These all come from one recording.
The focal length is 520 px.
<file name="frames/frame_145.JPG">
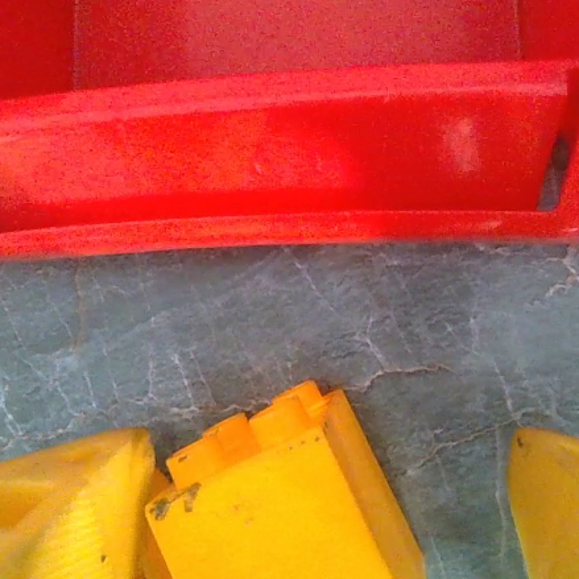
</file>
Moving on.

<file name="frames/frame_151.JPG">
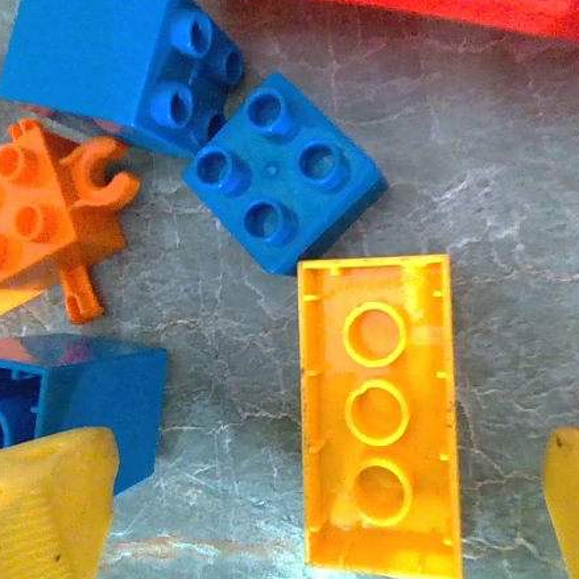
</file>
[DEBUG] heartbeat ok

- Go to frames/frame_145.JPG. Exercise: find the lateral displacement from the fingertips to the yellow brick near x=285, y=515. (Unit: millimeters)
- The side-to-side move that centers the gripper on the yellow brick near x=285, y=515 is 7 mm left.
